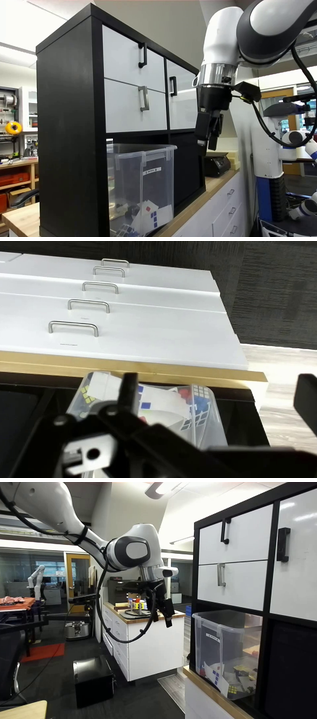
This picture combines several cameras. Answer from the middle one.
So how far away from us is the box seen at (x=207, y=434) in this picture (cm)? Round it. Maybe 45 centimeters.
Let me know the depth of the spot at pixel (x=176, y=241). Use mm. About 1311 millimeters from the camera.
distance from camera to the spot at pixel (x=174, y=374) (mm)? Approximately 571 millimeters.
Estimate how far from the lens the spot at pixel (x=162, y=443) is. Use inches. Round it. Depth: 4 inches.
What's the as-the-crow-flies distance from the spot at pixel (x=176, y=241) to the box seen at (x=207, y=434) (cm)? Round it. 108 centimeters or so.
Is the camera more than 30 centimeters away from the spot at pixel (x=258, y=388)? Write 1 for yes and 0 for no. 1
